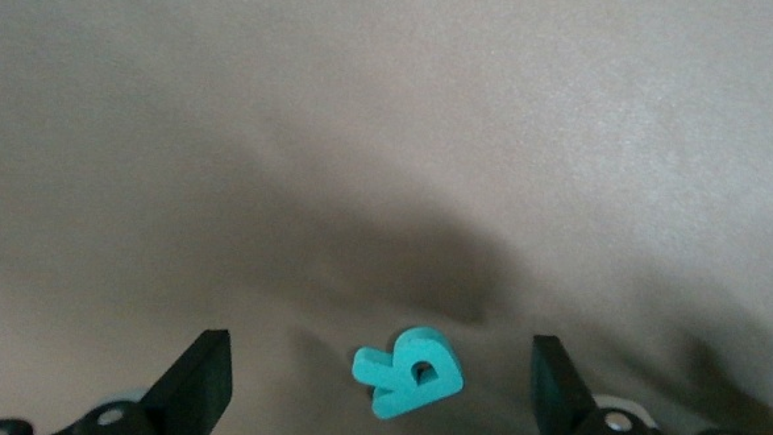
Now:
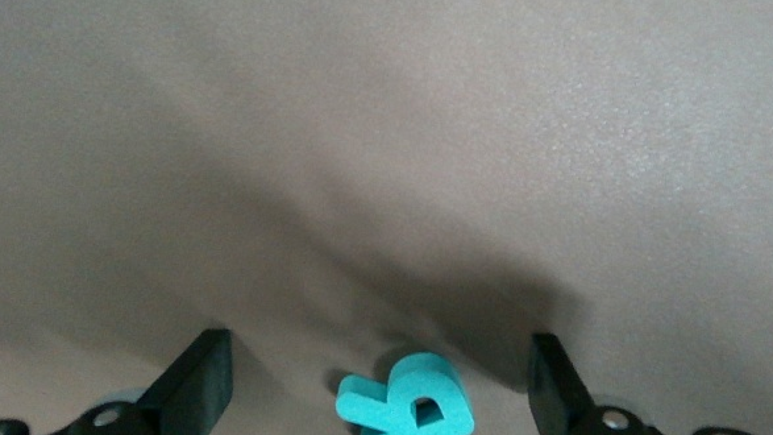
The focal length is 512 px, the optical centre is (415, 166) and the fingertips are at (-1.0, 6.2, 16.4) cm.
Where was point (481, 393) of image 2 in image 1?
[470, 356]
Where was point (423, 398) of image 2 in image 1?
[421, 362]
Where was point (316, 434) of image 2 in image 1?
[337, 394]
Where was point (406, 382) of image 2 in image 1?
[407, 350]
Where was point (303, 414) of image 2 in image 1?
[325, 377]
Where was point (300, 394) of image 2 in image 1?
[317, 355]
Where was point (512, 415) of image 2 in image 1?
[497, 375]
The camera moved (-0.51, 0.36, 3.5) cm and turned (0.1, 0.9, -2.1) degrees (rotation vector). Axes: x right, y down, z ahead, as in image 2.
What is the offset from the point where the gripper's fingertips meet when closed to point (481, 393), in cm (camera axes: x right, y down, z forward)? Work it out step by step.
In image 1: (470, 356)
Lens distortion: small
With the camera's turn undone = (470, 356) rotated by (-0.1, -0.9, 2.1) degrees = (455, 358)
Parallax in y = 358 - 393 = -35 px
Pixels from centre = 358 - 166 = 192 px
Depth = (focal length * move down - pixels from centre * move ahead) / parallax = (512 * 0.36 - 192 * 3.5) / (-35) = (184.32 - 672) / (-35) = -487.68 / (-35) = 13.9 cm
Right of the camera = (x - centre x) * depth / focal length = (481 - 415) * 13.9 / 512 = 1.8 cm
Down from the camera = (y - centre y) * depth / focal length = (393 - 166) * 13.9 / 512 = 6.2 cm
Offset = (right, down, depth) - fingertips = (1.8, 6.2, 13.9) - (-1.0, 6.2, 16.4) = (2.8, 0.0, -2.5) cm
Is that point where the fingertips would close? maybe
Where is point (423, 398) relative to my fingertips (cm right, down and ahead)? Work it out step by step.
In image 1: (421, 362)
Lens distortion: small
With the camera's turn undone = (421, 362) rotated by (-0.1, -0.9, 2.1) degrees = (406, 363)
Parallax in y = 363 - 398 = -35 px
Pixels from centre = 363 - 166 = 197 px
Depth = (focal length * move down - pixels from centre * move ahead) / parallax = (512 * 0.36 - 197 * 3.5) / (-35) = (184.32 - 689.5) / (-35) = -505.18 / (-35) = 14.4 cm
Right of the camera = (x - centre x) * depth / focal length = (423 - 415) * 14.4 / 512 = 0.2 cm
Down from the camera = (y - centre y) * depth / focal length = (398 - 166) * 14.4 / 512 = 6.5 cm
Offset = (right, down, depth) - fingertips = (0.2, 6.5, 14.4) - (-1.0, 6.2, 16.4) = (1.2, 0.3, -2.0) cm
Is that point where the fingertips would close? yes
